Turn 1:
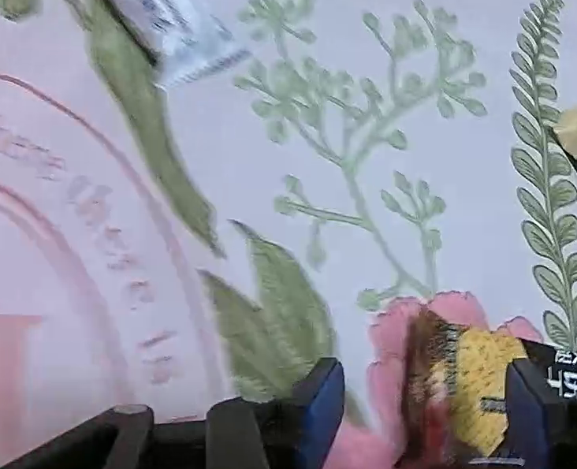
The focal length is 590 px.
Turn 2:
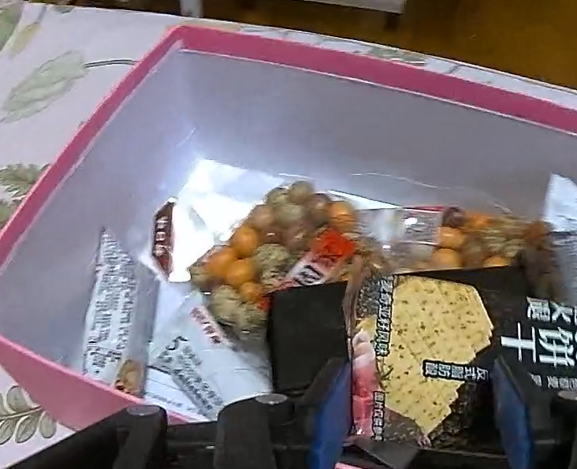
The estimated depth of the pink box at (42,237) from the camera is 26.0 cm.
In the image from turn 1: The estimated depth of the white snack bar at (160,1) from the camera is 24.2 cm.
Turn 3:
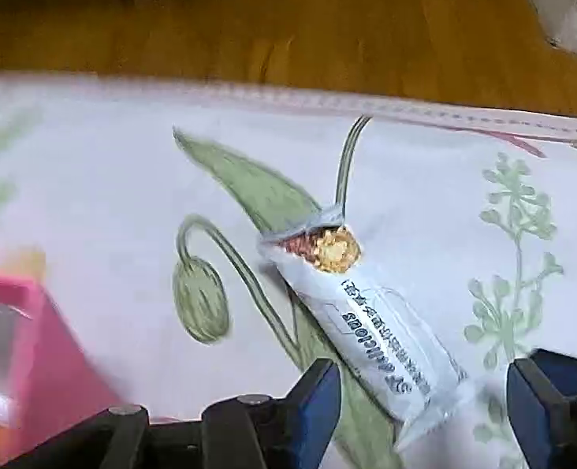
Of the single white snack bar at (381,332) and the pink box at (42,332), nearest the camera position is the pink box.
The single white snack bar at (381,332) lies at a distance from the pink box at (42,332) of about 13.0 cm.
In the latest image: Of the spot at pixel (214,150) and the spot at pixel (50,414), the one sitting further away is the spot at pixel (214,150).
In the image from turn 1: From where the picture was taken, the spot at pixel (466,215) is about 25.0 cm away.
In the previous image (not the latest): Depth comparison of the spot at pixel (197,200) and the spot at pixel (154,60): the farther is the spot at pixel (197,200).
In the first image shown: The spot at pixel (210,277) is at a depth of 21.4 cm.
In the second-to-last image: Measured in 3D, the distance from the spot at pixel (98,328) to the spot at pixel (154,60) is 14.6 cm.
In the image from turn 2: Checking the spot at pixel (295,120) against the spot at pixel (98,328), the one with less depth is the spot at pixel (98,328).
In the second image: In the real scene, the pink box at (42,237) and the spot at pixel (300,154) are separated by 17.3 cm, point to point.
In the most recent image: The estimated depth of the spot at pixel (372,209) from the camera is 28.9 cm.
